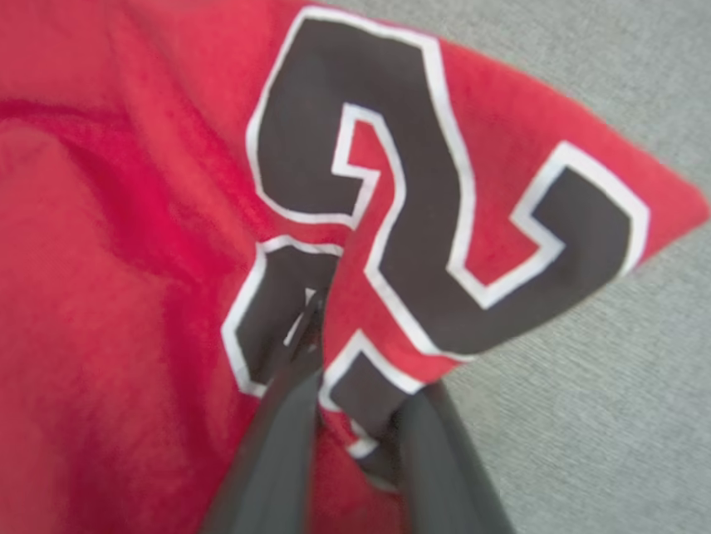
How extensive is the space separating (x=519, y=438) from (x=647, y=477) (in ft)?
0.18

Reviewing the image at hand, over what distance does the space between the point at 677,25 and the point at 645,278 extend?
0.334 ft

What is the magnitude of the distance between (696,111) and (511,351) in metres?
0.12

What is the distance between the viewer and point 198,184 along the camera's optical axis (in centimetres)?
10.0

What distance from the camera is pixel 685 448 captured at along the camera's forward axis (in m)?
0.16

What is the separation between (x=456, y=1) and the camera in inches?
5.77

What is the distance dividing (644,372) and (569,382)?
0.102ft

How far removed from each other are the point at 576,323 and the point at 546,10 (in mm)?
118

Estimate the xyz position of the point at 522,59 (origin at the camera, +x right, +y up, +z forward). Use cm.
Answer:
(6.1, 7.6, 15.0)

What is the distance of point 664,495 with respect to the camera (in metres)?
0.16

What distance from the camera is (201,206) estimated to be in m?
0.10

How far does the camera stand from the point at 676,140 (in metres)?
0.16

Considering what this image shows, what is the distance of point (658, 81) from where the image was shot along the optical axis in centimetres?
15.8

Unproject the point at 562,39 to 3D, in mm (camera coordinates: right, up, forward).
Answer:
(78, 85, 152)

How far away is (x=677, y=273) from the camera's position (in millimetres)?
159

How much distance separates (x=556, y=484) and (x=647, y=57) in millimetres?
168

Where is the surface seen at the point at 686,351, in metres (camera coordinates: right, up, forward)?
(0.129, -0.033, 0.160)

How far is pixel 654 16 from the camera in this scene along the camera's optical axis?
158 millimetres
